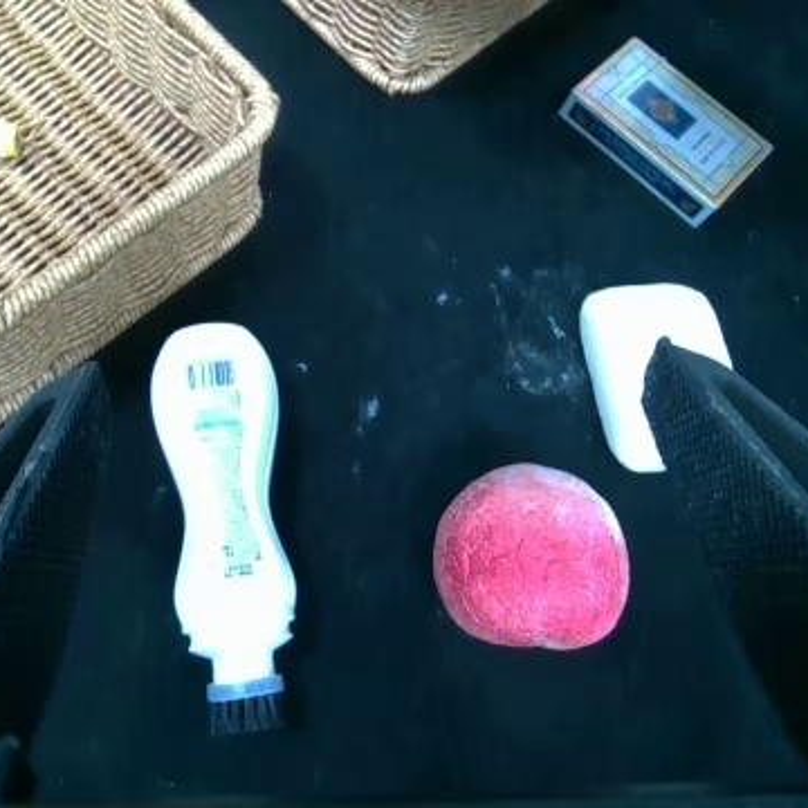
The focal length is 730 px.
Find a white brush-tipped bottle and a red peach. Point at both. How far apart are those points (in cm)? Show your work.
White brush-tipped bottle: pixel (225, 506), depth ≈ 25.7 cm
Red peach: pixel (530, 555), depth ≈ 23.8 cm
Offset across the image ≈ 10.4 cm
Depth offset = 25.7 - 23.8 = 1.9 cm
Total distance = √(offset across the image² + depth offset²) = √(10.4² + 1.9²) = 10.6 cm
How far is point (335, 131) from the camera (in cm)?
36.9
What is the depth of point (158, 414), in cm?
27.5
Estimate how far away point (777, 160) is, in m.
0.406
